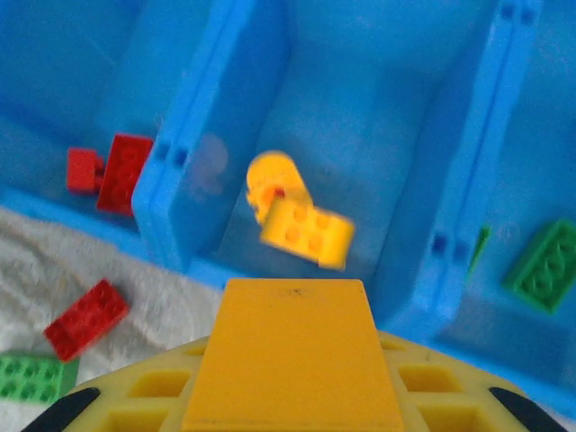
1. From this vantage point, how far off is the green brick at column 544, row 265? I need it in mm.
252
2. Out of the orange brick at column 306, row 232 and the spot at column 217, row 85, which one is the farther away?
orange brick at column 306, row 232
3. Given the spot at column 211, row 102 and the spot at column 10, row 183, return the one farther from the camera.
spot at column 10, row 183
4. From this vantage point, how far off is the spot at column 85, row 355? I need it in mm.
288
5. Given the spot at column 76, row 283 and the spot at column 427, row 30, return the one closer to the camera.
spot at column 427, row 30
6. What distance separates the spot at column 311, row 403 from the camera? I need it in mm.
51
